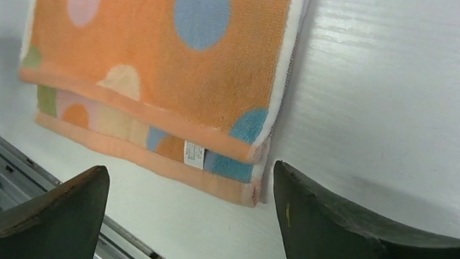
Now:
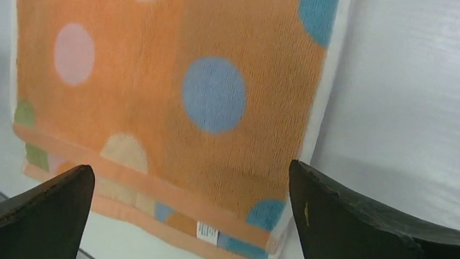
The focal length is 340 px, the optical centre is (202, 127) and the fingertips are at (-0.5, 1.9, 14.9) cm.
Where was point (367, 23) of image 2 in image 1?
out of view
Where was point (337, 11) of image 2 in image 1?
out of view
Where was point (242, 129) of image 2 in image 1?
[227, 38]
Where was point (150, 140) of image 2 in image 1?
[144, 66]
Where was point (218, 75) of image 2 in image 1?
out of view
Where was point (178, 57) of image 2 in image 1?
out of view
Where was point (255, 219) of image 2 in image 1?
[239, 132]
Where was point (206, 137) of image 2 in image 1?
[193, 54]
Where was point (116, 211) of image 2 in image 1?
[111, 148]
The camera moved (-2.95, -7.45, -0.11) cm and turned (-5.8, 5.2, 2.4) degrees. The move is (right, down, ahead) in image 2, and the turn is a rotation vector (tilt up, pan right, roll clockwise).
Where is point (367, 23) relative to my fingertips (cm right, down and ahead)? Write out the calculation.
Same point in image 1: out of view, so can't triangulate
Depth by eye ≈ 16.4 cm
Right of the camera ≈ 8.1 cm
Down from the camera ≈ -5.1 cm
Offset = (right, down, depth) - fingertips = (8.1, -5.1, 16.4) - (-0.5, 1.9, 14.9) = (8.6, -7.0, 1.5) cm
Would the fingertips close on that exact spot? no
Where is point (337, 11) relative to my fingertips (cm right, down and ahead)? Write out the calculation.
Same point in image 1: out of view, so can't triangulate
Depth by eye ≈ 16.2 cm
Right of the camera = (x - centre x) * depth / focal length = (337 - 202) * 16.2 / 340 = 6.4 cm
Down from the camera = (y - centre y) * depth / focal length = (11 - 127) * 16.2 / 340 = -5.5 cm
Offset = (right, down, depth) - fingertips = (6.4, -5.5, 16.2) - (-0.5, 1.9, 14.9) = (6.9, -7.4, 1.3) cm
Would the fingertips close on that exact spot? no
